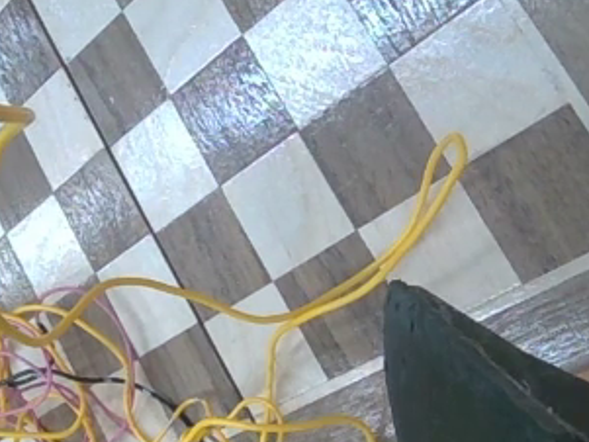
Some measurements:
**Question:** Tell me if point x=177, y=216 is beyond 10 centimeters from the camera. Yes or no?
**Answer:** Yes.

**Question:** Point x=224, y=180 from point x=482, y=315, distance?
**Answer:** 7.8 centimeters.

**Question:** Is point x=169, y=114 less than 14 centimeters from the camera? Yes or no?
**Answer:** No.

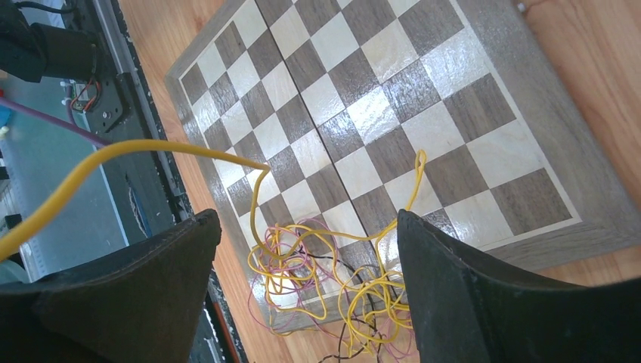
**Question:** Tell me if point x=503, y=116 is beyond 10 centimeters from the camera. Yes or no?
**Answer:** Yes.

**Question:** Point x=68, y=274 from point x=205, y=47, distance?
**Answer:** 27.5 centimeters.

**Question:** Is point x=345, y=132 less than 31 centimeters from the camera? Yes or no?
**Answer:** Yes.

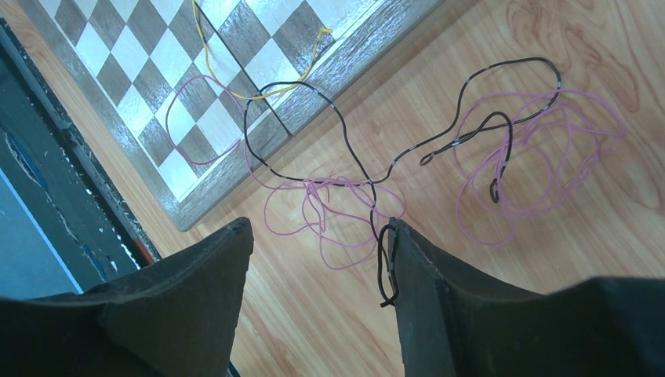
**Question:** Tell me if point x=29, y=170 is beyond 60 centimeters from the camera. Yes or no?
**Answer:** No.

**Question:** Point x=221, y=349 from point x=29, y=170, distance?
**Answer:** 42.7 centimeters.

**Question:** Is point x=221, y=349 less than 20 centimeters from the camera? Yes or no?
**Answer:** Yes.

